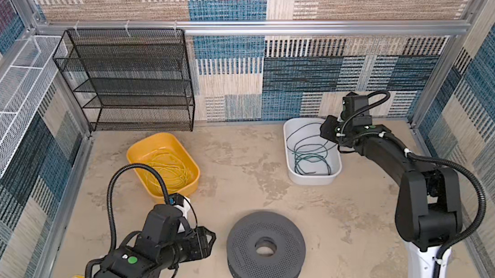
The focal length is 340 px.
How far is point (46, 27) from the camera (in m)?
0.944
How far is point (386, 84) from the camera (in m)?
1.179
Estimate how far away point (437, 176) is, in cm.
61.5
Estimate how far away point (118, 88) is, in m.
1.143
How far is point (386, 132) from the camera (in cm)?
76.5
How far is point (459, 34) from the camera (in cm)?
99.6
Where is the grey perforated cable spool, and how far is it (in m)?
(259, 274), 0.813 m
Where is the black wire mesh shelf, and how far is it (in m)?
(122, 80), 1.126 m
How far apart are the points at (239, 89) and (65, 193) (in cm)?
66.3
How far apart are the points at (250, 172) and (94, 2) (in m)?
0.653
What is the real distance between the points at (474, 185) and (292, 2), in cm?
66.3
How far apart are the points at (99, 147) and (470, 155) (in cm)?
116.7
